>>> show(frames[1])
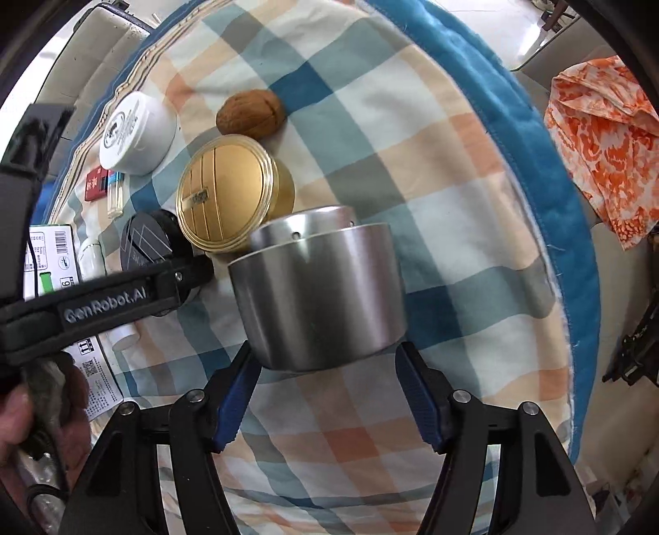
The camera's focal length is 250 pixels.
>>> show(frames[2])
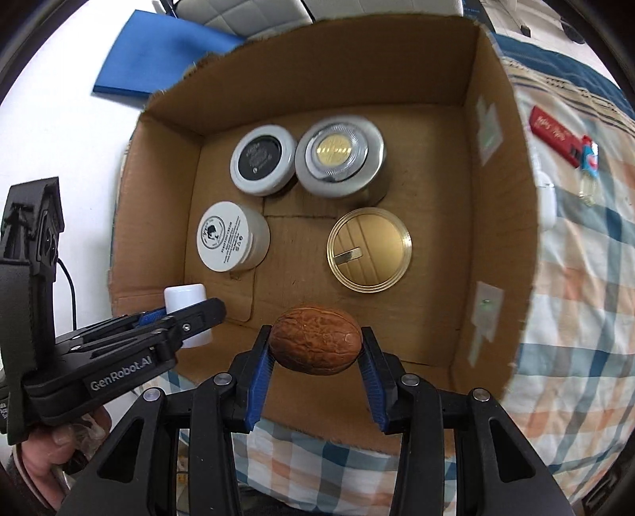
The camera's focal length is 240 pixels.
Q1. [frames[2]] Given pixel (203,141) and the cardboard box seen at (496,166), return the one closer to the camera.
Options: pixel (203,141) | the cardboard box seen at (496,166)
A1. the cardboard box seen at (496,166)

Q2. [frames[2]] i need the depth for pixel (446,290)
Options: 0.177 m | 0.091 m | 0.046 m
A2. 0.177 m

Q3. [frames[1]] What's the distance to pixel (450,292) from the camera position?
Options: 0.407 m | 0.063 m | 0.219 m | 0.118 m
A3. 0.118 m

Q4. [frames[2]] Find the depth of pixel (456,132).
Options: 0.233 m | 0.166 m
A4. 0.166 m

